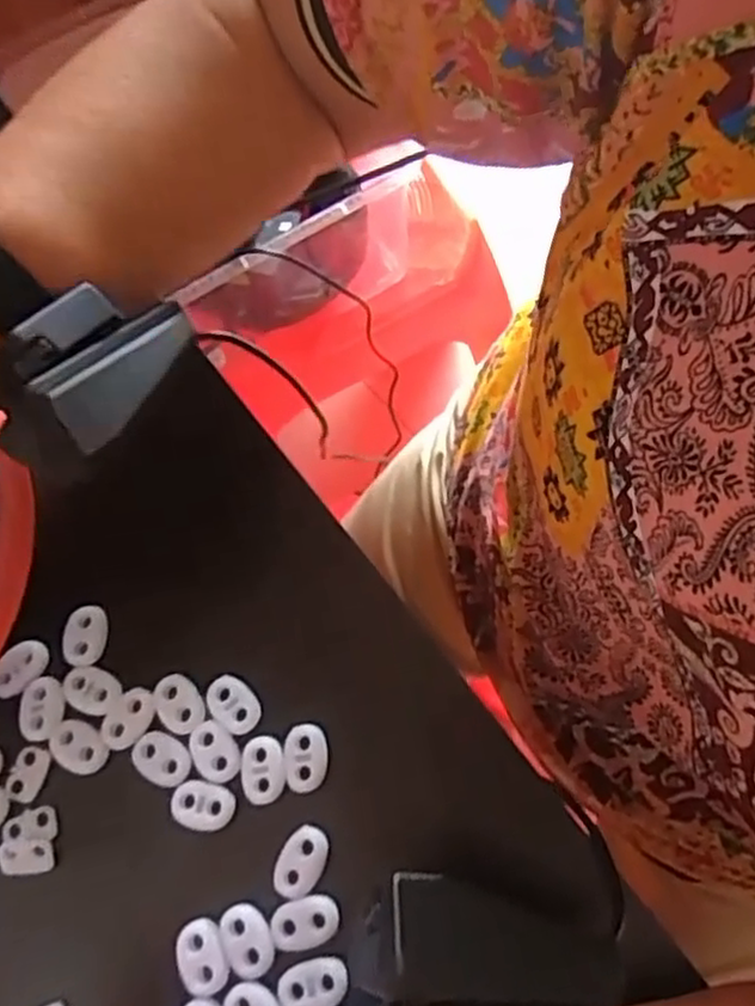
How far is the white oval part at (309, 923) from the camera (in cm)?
27.1
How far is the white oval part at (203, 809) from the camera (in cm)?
28.6
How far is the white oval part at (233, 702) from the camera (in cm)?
29.8
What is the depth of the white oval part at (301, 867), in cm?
27.8
